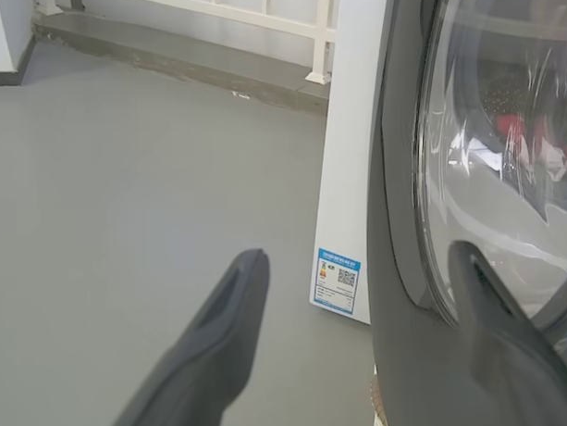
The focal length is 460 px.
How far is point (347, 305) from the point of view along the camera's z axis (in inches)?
26.32

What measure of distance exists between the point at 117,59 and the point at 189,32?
242 millimetres

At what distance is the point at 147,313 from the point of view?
0.711m

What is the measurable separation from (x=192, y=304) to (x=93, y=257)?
7.75 inches

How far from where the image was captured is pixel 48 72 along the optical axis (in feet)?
4.713

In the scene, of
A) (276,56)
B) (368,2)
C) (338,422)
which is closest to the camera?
(368,2)

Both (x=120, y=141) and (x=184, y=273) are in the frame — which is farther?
(x=120, y=141)

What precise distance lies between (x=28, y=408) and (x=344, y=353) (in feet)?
1.250

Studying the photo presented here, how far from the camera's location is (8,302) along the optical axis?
28.21 inches

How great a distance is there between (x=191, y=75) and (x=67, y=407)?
0.986m

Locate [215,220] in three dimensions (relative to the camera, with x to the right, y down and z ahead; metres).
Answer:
(-0.125, 0.014, 0.895)

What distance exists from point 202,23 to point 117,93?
1.015ft

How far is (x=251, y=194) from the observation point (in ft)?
3.165

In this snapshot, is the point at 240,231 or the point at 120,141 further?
the point at 120,141

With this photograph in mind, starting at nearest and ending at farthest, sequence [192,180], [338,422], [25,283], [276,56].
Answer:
[338,422] → [25,283] → [192,180] → [276,56]

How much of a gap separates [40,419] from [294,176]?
628 millimetres

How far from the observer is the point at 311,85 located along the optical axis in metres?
1.214

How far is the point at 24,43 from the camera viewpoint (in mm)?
1368

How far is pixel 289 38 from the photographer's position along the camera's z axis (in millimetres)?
1250

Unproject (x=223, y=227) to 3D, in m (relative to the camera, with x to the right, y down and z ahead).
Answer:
(-0.108, 0.026, 0.882)

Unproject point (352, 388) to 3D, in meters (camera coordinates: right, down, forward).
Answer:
(0.093, 0.232, 0.610)

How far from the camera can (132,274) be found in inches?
30.47

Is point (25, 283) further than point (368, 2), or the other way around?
point (25, 283)
